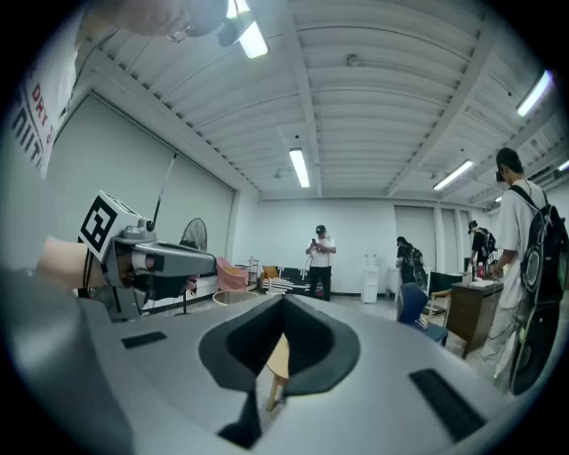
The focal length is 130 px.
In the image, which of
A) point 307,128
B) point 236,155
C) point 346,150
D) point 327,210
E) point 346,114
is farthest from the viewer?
point 327,210

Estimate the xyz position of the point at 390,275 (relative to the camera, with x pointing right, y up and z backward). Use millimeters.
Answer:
(2676, -1221, -2763)

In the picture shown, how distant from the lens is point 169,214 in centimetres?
176.3

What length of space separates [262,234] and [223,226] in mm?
1280

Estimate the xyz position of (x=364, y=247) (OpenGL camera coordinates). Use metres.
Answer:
(2.076, -0.520, -3.195)

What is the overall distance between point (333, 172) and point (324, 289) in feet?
8.056

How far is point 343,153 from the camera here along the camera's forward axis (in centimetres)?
212.7

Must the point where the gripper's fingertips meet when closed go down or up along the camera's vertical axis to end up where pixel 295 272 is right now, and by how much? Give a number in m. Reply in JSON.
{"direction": "down", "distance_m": 1.149}

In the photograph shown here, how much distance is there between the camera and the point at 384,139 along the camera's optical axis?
5.233 ft

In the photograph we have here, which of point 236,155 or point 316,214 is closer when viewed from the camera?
point 236,155

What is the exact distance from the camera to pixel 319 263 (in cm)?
232.5

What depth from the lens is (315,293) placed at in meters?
2.414

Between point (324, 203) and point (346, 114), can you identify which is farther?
point (324, 203)

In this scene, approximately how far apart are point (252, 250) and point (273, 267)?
83.6 centimetres

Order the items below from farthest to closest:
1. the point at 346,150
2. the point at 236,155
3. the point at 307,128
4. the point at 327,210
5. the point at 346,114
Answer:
the point at 327,210, the point at 236,155, the point at 346,150, the point at 307,128, the point at 346,114

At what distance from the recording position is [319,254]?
2.349 meters

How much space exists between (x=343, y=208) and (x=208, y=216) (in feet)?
11.076

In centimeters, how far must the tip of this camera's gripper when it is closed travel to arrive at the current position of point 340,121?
220.6

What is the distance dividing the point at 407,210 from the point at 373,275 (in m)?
2.248

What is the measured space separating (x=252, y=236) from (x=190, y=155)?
8.463 feet

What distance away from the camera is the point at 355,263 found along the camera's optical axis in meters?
3.186

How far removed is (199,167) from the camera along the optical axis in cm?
222.2

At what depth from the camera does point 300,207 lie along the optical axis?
12.654 ft

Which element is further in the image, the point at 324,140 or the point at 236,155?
the point at 236,155

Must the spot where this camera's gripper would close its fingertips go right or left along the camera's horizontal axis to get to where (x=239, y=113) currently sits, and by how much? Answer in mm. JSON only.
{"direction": "left", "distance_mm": 619}

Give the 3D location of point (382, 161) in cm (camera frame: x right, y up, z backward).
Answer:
(189.3, 128.6, -209.7)

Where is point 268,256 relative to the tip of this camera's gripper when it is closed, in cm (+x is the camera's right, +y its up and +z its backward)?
(-47.8, -78.2, -371.5)
